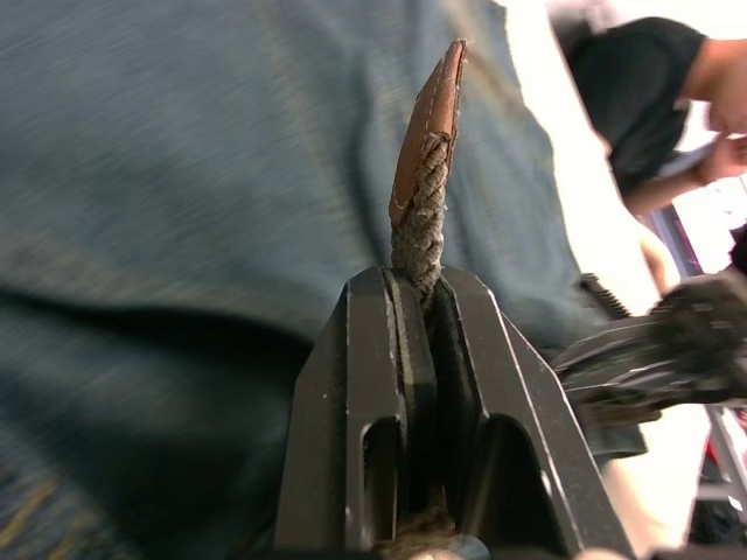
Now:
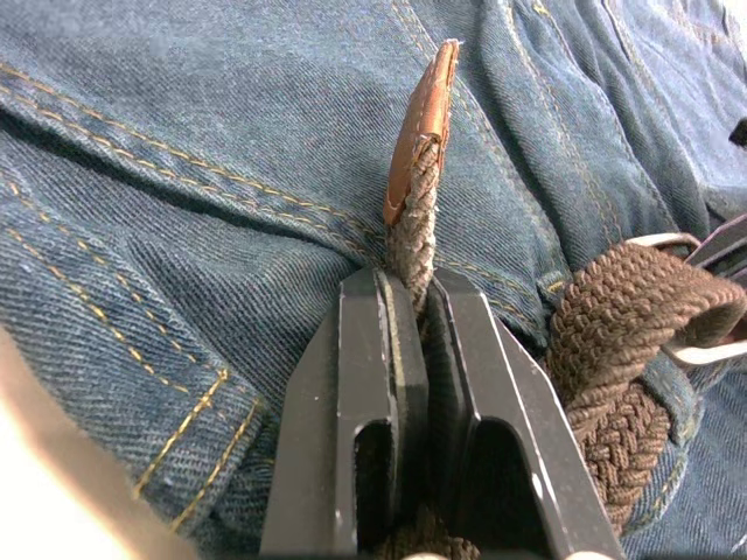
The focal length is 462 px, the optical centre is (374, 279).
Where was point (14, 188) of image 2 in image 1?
out of view
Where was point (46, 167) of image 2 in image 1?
out of view
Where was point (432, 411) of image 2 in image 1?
on the gripper
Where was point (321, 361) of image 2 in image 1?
on the gripper
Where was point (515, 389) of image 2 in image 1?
on the gripper
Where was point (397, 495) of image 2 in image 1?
on the gripper
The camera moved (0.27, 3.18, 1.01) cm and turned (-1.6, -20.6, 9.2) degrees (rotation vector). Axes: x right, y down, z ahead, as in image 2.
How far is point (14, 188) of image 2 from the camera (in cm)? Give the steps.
In image 1: out of view, so can't triangulate
Depth by eye ≈ 7.5 cm
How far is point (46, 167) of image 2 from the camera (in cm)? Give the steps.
In image 1: out of view, so can't triangulate
Depth by eye ≈ 8.0 cm
